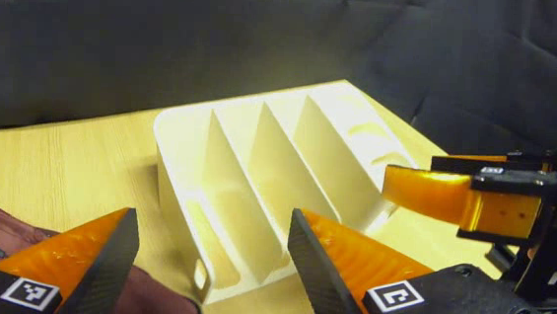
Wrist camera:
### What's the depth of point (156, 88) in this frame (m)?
The depth is 0.594 metres.

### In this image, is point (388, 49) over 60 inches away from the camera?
Nope.

